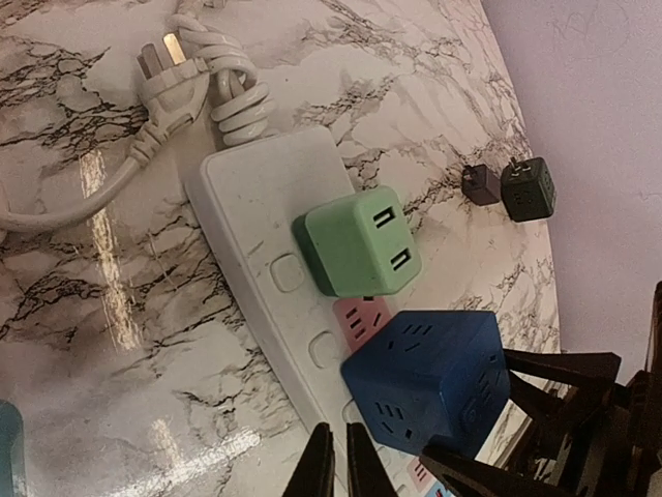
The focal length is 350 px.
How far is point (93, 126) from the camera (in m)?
0.127
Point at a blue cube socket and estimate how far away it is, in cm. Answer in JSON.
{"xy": [428, 383], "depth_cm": 13.0}
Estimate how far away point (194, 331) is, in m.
0.153
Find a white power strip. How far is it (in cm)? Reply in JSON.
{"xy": [249, 191], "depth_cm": 14.8}
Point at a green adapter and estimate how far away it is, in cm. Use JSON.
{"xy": [357, 245], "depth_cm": 13.2}
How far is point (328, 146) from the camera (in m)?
0.177
